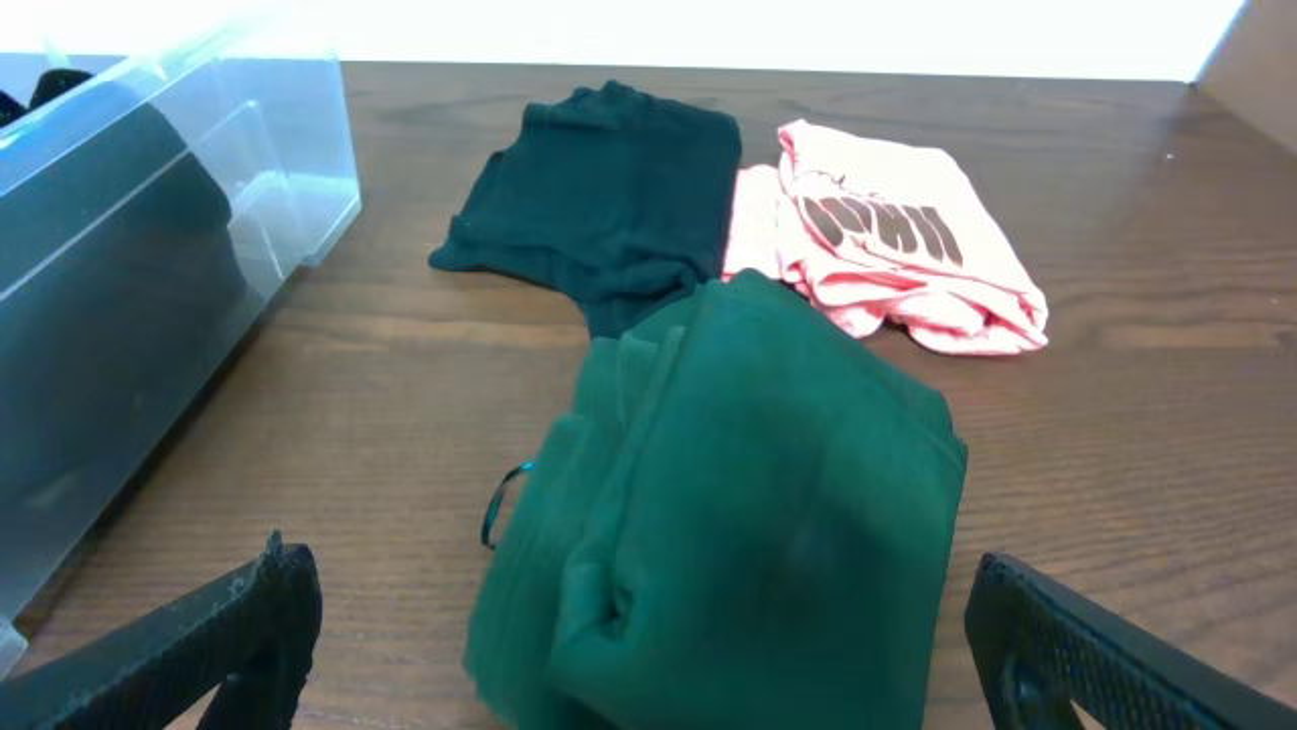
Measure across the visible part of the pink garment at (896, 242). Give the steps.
Real size: about 15.5 cm
Endpoints: (733, 209), (1021, 268)
Size in pixels = sqrt((1021 - 733)^2 + (268 - 209)^2) = 294 px
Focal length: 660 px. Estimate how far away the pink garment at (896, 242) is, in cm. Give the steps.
Distance = focal length * real size / size in pixels = 660 * 15.5 / 294 = 34.8 cm
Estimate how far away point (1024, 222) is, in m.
0.414
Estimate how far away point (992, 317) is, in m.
0.313
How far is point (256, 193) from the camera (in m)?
0.293
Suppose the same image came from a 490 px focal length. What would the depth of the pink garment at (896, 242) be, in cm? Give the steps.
Distance = focal length * real size / size in pixels = 490 * 15.5 / 294 = 25.8 cm
